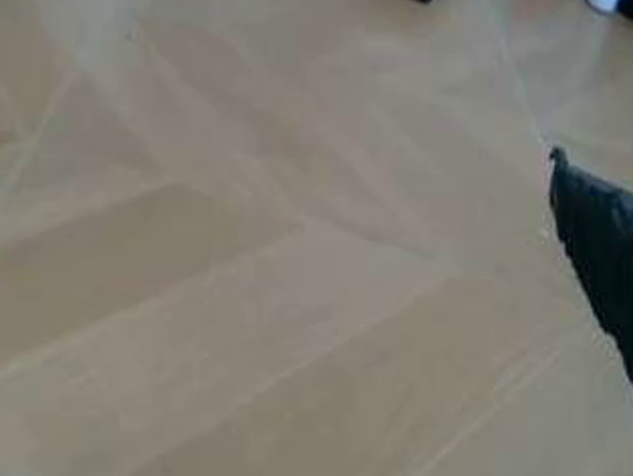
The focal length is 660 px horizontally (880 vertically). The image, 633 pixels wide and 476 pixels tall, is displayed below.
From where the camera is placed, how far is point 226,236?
85.6cm

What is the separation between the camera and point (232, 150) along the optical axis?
3.224 ft

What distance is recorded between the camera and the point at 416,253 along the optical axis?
3.111 feet

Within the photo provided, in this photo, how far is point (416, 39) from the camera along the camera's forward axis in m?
1.40

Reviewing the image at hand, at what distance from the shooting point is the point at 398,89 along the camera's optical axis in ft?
4.07

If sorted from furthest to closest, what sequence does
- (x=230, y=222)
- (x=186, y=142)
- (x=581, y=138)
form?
(x=581, y=138)
(x=186, y=142)
(x=230, y=222)

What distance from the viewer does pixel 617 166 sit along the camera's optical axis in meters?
1.25

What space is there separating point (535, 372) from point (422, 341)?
0.465 feet

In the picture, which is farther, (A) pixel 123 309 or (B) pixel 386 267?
(B) pixel 386 267

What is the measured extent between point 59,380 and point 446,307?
495 millimetres

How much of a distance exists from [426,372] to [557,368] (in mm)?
182

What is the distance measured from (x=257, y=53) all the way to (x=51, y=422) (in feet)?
2.35

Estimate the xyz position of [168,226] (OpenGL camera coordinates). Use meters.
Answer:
(-0.194, 0.011, -0.835)

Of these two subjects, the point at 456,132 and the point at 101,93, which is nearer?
the point at 101,93

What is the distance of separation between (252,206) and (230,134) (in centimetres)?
13.7

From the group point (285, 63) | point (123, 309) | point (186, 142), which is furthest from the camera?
point (285, 63)

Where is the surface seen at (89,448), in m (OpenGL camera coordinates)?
(-0.220, -0.154, -0.617)

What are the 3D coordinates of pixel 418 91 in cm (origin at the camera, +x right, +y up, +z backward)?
(18.5, 20.6, -125.1)

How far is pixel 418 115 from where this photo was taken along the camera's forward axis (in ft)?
3.93

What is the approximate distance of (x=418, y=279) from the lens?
2.991ft

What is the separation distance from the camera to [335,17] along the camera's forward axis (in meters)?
1.37

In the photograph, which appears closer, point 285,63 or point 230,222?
point 230,222

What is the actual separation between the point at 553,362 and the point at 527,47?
78.4cm
